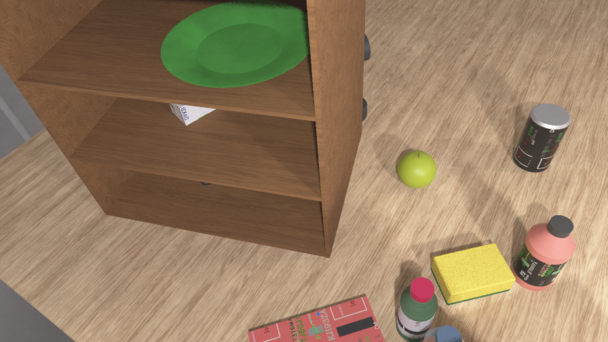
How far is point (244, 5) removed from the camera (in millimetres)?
683

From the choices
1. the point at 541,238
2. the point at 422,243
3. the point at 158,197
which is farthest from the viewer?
the point at 158,197

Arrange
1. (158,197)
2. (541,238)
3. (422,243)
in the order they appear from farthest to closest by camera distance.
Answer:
(158,197)
(422,243)
(541,238)

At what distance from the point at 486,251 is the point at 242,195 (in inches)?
17.40

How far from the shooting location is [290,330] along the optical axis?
0.669 metres

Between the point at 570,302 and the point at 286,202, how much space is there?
48.9cm

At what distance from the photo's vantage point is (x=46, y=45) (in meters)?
0.663

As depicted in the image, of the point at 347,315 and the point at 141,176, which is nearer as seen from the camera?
the point at 347,315

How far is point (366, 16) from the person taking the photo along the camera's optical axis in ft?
4.151

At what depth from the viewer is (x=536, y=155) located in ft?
2.678

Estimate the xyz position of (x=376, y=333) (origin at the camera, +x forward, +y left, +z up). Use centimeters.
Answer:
(65.6, -10.6, -23.8)

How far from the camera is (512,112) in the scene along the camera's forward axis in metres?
0.966

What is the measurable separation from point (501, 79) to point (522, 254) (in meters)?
0.515

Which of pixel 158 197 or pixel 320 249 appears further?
pixel 158 197

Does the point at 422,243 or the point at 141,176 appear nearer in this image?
the point at 422,243

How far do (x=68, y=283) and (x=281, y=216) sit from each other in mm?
384

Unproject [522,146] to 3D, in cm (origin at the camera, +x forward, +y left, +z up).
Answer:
(83.1, -40.5, 4.5)

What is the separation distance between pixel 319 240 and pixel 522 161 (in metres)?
0.413

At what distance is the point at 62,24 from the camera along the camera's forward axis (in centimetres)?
68.6

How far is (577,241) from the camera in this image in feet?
2.462

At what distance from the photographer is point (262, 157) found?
708 millimetres

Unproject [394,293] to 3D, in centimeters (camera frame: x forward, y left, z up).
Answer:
(71.5, -14.4, -19.5)

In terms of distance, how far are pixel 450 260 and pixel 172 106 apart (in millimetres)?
526
